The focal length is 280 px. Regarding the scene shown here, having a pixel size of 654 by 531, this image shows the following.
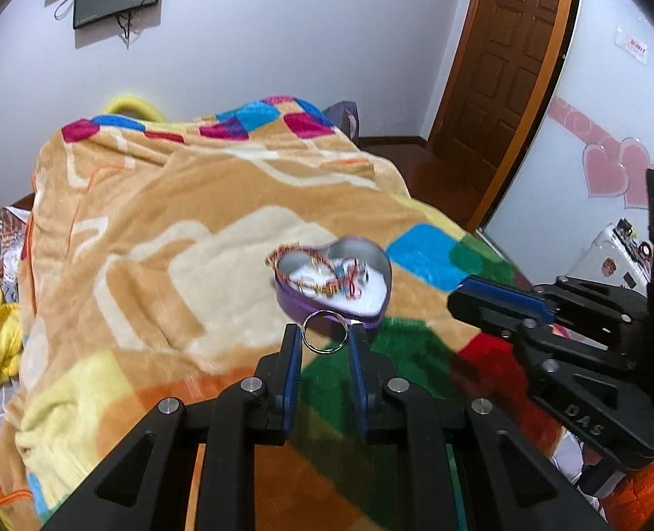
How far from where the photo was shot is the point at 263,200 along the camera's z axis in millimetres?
307

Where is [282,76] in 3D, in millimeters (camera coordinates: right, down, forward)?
(-229, -984, 1172)

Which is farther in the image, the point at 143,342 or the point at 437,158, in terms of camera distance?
the point at 437,158

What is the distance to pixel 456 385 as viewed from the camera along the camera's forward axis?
191 mm

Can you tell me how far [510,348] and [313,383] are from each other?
189 millimetres

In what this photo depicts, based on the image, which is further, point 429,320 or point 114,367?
point 429,320

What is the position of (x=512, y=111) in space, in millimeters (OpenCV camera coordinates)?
(1177, -975, 1239)

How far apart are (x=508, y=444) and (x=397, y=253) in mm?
257

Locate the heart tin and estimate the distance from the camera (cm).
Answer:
(362,283), 23.1 cm

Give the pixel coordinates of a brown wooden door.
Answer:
(499, 65)

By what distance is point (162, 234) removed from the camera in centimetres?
25.5

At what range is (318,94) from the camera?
1357mm

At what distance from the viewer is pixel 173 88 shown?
933 millimetres

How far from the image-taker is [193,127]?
23.48 inches

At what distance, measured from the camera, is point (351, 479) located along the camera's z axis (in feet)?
0.437

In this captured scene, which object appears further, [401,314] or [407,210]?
[407,210]

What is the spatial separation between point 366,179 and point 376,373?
0.443 meters

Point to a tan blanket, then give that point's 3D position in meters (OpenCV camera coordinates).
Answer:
(182, 225), at (-0.154, -0.043, 0.264)

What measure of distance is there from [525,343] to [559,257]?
115.8 cm

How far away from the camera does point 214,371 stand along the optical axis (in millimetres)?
175

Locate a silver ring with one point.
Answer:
(324,331)
